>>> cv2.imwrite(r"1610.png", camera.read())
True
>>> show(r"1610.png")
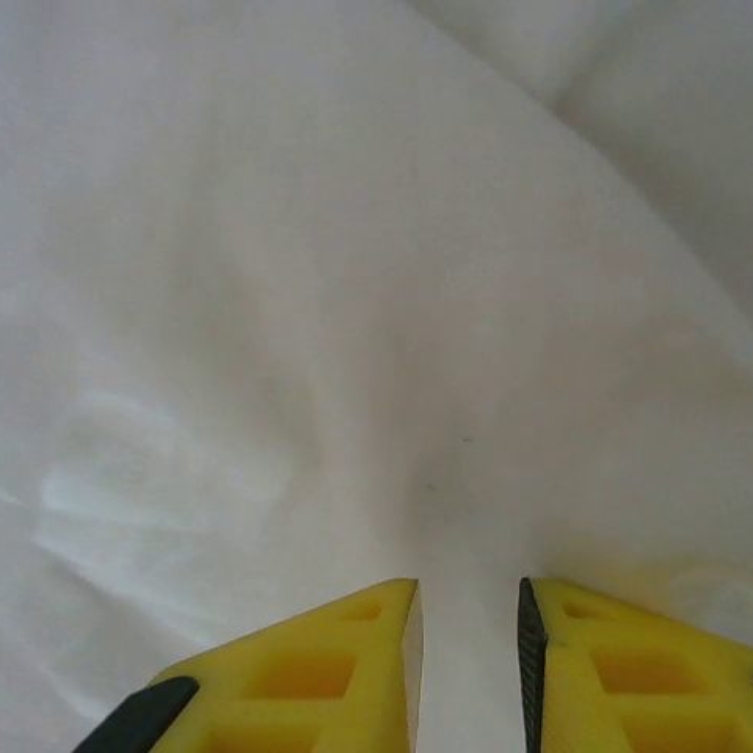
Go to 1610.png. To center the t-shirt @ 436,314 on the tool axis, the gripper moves 5 millimetres to the left and 40 millimetres up.
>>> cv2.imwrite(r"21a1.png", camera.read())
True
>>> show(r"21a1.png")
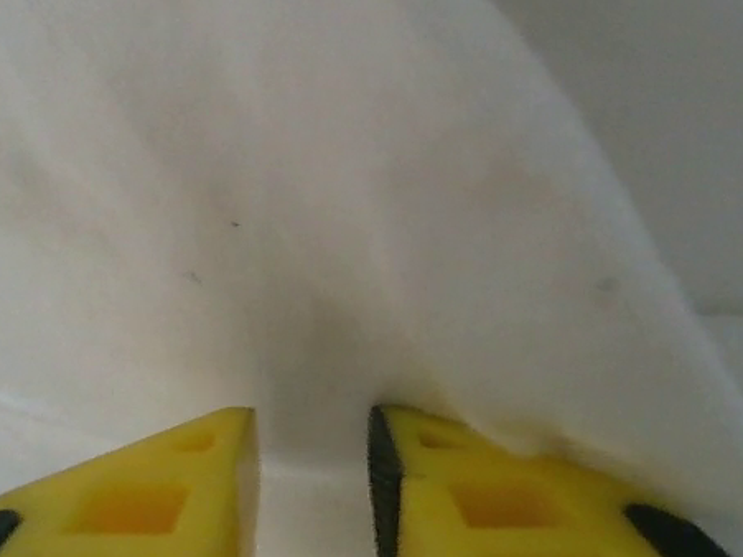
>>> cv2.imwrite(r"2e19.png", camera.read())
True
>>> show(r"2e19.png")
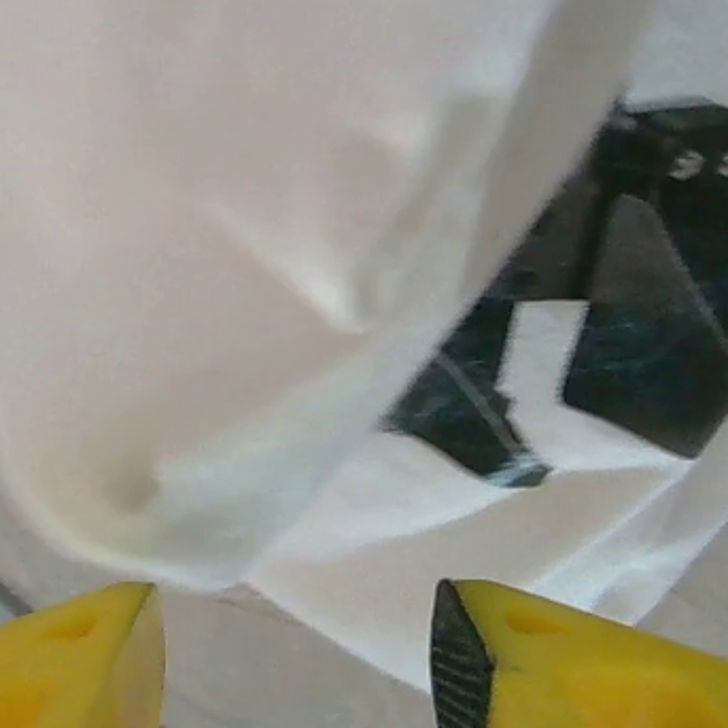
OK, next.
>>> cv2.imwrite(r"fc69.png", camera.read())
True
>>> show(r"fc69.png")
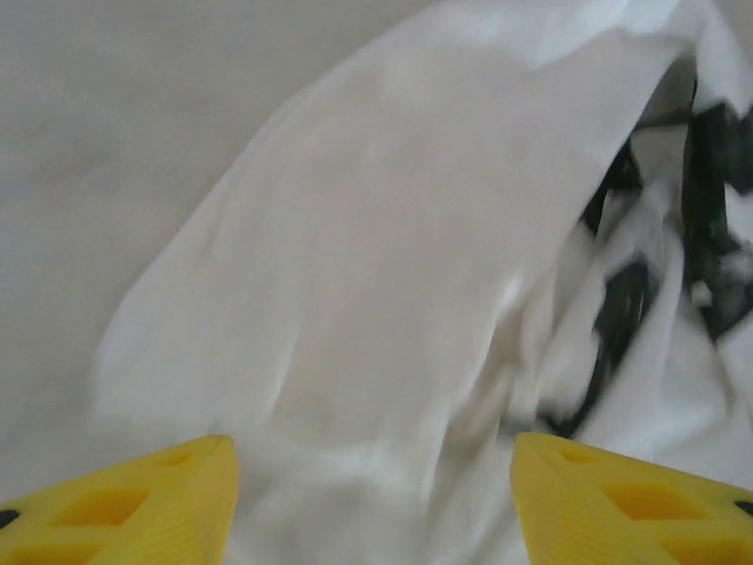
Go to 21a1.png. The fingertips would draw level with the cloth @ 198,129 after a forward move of 8 millimetres.
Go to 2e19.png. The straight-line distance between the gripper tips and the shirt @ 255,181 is 98 millimetres.
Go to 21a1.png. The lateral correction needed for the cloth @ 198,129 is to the left.
